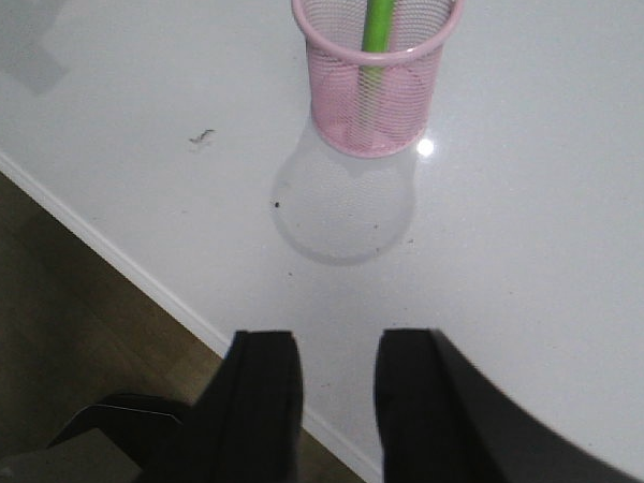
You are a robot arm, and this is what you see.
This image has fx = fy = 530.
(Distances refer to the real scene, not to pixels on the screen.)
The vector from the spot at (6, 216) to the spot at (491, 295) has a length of 129.1 cm.
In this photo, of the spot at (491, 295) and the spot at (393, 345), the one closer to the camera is the spot at (393, 345).
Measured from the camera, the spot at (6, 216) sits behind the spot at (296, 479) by 120.1 cm.
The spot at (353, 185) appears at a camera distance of 34.9 cm.
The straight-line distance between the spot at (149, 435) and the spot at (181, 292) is 74.5 cm.
